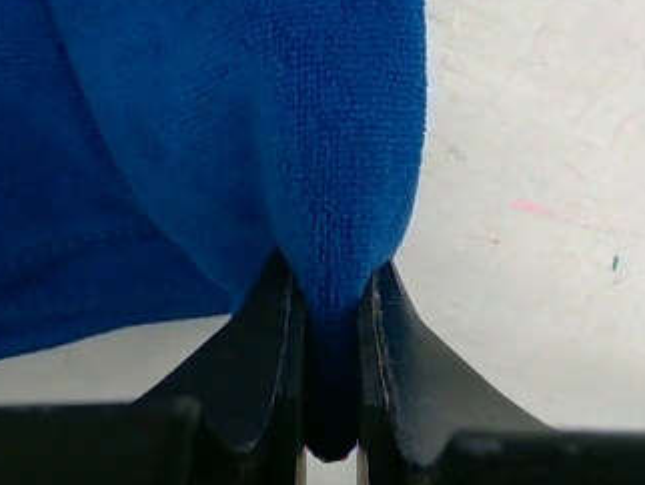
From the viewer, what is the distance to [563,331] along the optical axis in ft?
0.742

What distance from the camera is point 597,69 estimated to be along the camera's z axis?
0.216 m

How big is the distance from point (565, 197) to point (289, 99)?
114mm

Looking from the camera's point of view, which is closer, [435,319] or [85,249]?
[85,249]

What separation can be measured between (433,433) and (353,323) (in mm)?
49

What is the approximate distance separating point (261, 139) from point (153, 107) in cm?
2.7

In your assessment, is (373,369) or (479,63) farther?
(479,63)

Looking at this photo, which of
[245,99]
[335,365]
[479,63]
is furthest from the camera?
[479,63]

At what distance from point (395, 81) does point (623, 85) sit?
0.114m

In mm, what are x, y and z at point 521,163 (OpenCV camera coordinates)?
(54, -22, 213)

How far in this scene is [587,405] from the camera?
23.3 centimetres

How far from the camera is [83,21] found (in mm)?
154

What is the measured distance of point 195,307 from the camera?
184mm

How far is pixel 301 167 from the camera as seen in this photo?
13.0cm

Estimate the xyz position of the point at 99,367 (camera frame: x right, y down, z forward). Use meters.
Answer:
(-0.052, 0.029, 0.188)

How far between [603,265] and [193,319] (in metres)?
0.118

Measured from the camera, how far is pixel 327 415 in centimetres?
11.8

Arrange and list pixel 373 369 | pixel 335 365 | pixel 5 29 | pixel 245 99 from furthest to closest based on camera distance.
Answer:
pixel 5 29, pixel 245 99, pixel 335 365, pixel 373 369

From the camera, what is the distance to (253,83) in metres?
0.138

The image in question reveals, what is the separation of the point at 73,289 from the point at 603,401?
6.08 inches

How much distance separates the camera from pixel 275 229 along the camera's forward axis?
135 millimetres

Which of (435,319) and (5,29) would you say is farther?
(435,319)

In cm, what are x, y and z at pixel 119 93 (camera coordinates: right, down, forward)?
(-4.0, -3.0, 15.5)
